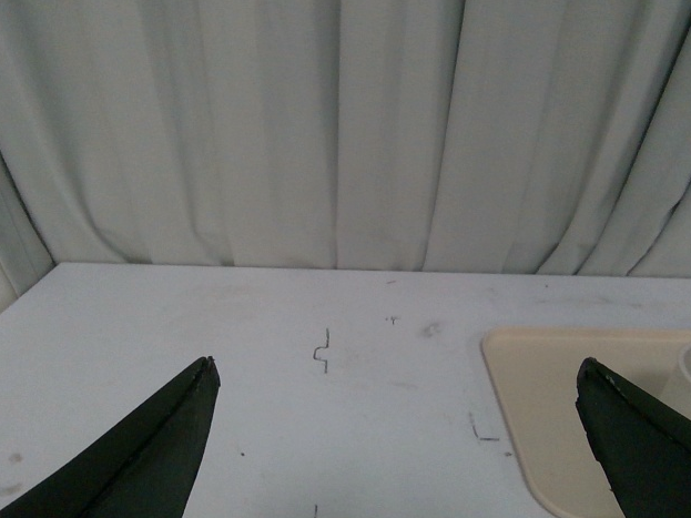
Less than 800 millimetres between the lens and the point at 287,148?
Yes.

I need the actual distance from the point at 128,98 to the point at 287,148, not the on-screen one. (in millimetres)
177 millimetres.

The point at 128,98 vs the point at 339,487, which is nearer the lens?
The point at 339,487.

